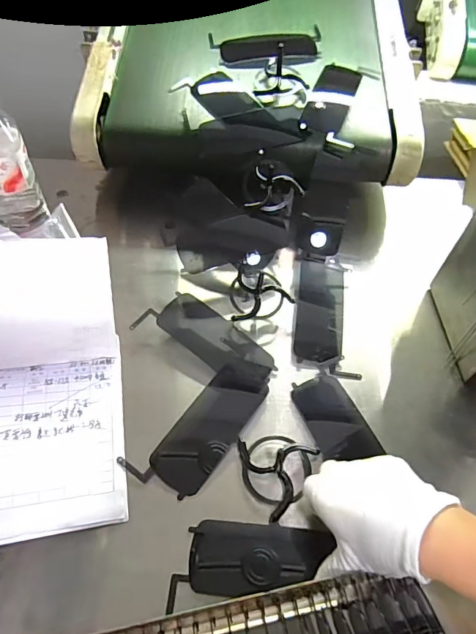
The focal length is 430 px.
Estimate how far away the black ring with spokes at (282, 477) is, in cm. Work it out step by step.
Opposite edges: (277, 435), (277, 523)
Actual span ~ 8.9 cm
Span in the image = 523 - 435 = 88 px
Distance = focal length * actual span / span in the image = 430 * 8.9 / 88 = 43.5 cm
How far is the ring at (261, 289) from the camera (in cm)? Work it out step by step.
Opposite edges: (229, 299), (294, 300)
Actual span ~ 8.1 cm
Span in the image = sqrt((294 - 229)**2 + (300 - 299)**2) = 65 px
Distance = focal length * actual span / span in the image = 430 * 8.1 / 65 = 53.6 cm
